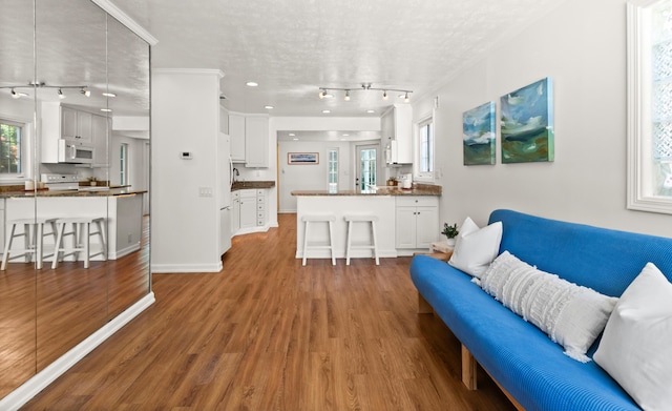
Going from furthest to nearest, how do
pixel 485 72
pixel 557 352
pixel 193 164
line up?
1. pixel 193 164
2. pixel 485 72
3. pixel 557 352

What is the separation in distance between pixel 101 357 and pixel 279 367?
1184mm

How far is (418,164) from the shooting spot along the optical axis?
6.32 m

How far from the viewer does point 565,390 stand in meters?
1.26

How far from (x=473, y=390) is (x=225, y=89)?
5.06 meters

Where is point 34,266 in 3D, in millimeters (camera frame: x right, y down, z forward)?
(-1640, 331, 1998)

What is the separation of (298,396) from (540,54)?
2.96m

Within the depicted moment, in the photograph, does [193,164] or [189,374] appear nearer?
[189,374]

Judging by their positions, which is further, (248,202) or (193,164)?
(248,202)

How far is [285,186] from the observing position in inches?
459

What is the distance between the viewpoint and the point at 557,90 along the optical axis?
264cm

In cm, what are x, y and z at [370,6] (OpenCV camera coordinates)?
(26, -152, 281)

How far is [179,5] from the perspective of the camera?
2.79m

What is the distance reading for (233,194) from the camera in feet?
22.9

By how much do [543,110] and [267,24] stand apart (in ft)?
7.57

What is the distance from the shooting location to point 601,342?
4.75 feet

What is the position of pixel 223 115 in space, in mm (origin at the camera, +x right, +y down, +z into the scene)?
(-2166, -1732, 7055)

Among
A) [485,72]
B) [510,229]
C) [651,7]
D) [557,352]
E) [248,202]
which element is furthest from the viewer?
[248,202]

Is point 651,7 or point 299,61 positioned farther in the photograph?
point 299,61

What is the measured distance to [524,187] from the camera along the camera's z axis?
121 inches

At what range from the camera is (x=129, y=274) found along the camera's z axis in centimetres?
307

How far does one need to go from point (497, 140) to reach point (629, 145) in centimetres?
150

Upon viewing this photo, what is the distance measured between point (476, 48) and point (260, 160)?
17.1 feet
